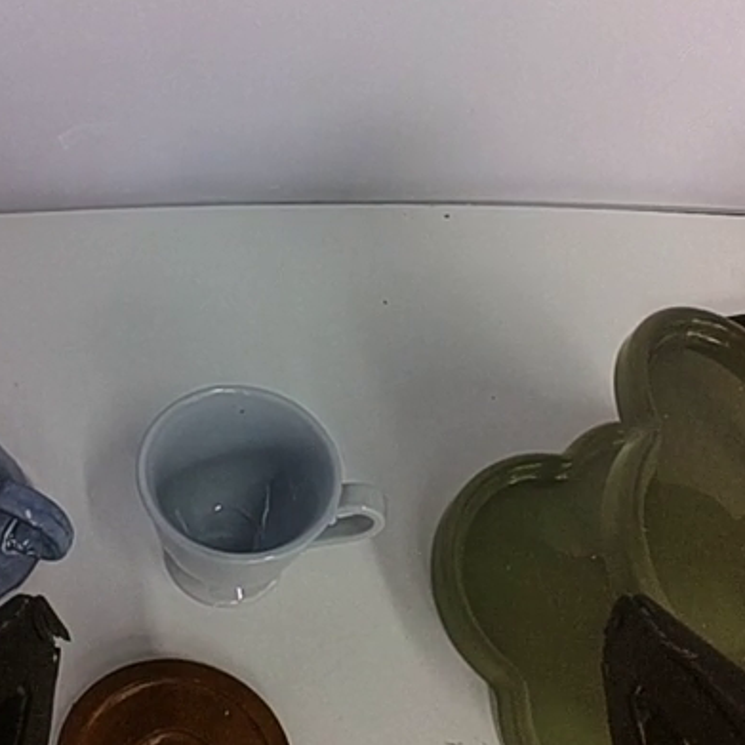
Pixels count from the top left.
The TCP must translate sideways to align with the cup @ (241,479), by five centimetres to the left.
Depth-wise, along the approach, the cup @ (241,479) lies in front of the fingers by nineteen centimetres.
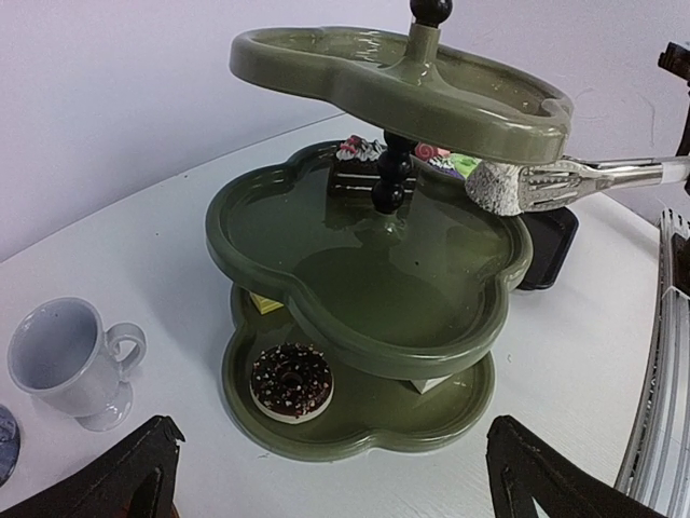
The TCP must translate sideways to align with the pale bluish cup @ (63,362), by twenty-three centimetres to the left.
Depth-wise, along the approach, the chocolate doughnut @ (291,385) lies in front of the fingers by fourteen centimetres.
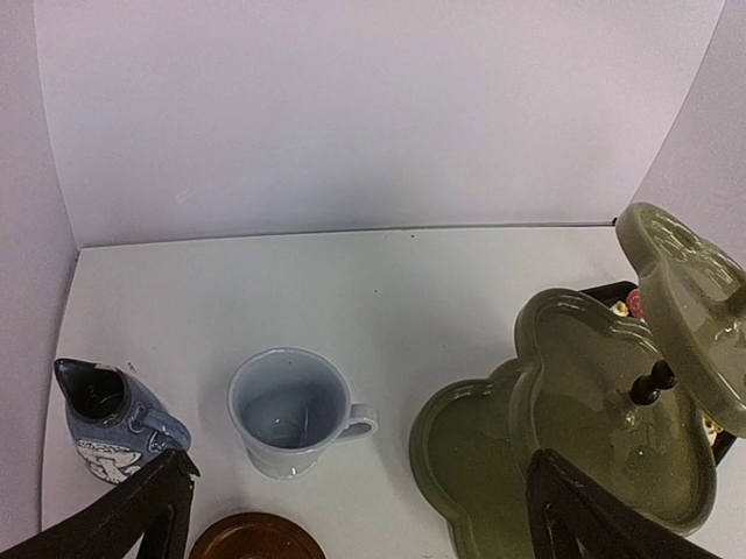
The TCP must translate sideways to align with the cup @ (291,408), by six centimetres to the left.
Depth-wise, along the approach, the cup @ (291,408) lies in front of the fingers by eighteen centimetres.
